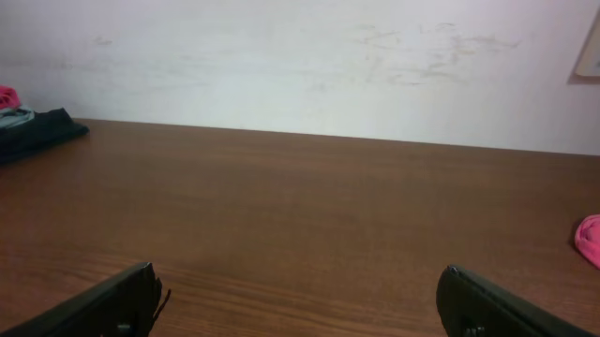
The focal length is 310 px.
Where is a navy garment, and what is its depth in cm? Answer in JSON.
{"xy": [28, 139], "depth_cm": 54.6}
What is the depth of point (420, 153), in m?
0.556
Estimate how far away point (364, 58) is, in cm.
54.3
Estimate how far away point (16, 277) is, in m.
0.309
